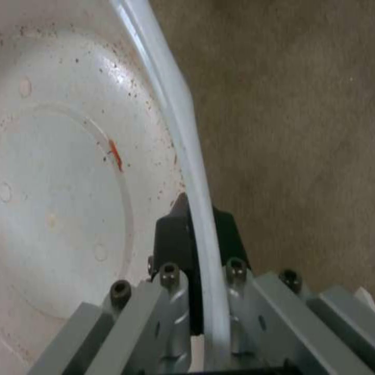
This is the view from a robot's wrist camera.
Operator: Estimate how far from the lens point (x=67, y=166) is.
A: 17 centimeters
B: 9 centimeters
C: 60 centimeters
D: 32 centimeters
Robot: A
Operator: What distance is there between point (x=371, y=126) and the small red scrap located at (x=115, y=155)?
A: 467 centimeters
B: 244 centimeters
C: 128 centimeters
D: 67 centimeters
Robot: D
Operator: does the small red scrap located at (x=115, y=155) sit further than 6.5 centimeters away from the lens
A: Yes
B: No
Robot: A
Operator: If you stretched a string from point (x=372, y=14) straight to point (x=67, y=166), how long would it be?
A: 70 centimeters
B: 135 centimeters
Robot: A
